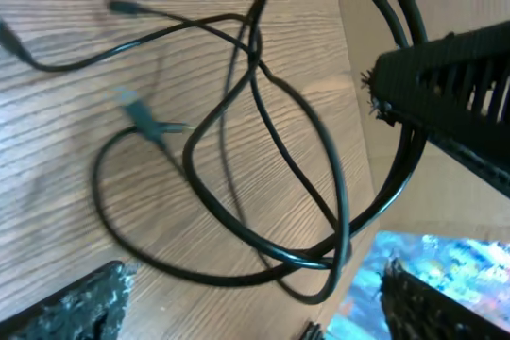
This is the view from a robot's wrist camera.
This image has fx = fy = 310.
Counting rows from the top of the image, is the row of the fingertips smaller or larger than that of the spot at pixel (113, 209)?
Larger.
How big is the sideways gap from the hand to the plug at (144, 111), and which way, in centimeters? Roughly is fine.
Left: 11 cm.
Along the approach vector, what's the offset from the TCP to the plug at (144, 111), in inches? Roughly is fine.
About 9 in.
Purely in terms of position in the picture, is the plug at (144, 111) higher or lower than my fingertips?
Higher.
